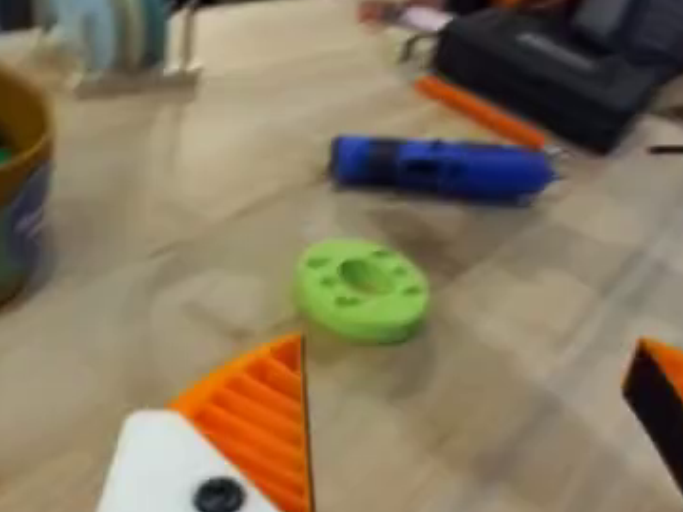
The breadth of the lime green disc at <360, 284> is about 3.4 inches.
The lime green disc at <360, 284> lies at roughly 18.4 inches from the camera.
